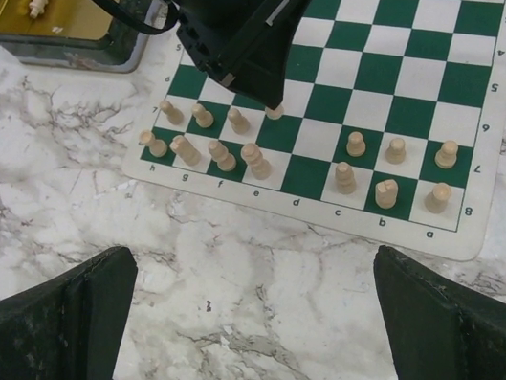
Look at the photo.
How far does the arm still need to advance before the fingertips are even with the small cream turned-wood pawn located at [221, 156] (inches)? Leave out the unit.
7.1

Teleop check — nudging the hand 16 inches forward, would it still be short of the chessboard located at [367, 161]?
no

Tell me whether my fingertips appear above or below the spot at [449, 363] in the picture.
above

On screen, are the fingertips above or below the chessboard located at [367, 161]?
below

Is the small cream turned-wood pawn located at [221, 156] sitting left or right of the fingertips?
left

